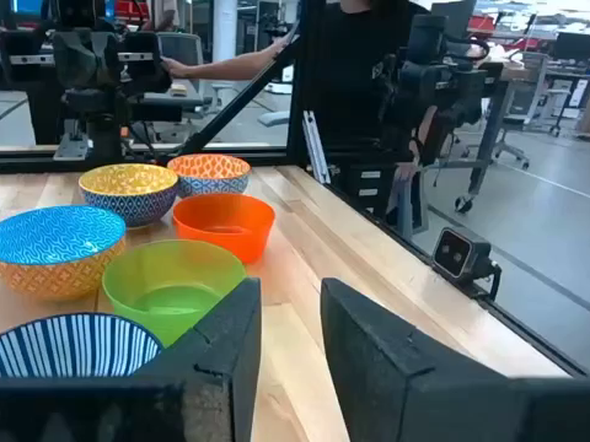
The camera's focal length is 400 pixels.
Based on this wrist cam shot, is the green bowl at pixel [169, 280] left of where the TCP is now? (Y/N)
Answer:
Y
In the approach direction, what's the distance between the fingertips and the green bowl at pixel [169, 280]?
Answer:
Something like 25.4 cm.
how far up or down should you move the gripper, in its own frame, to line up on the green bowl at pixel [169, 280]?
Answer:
You'd move 13.0 cm down.
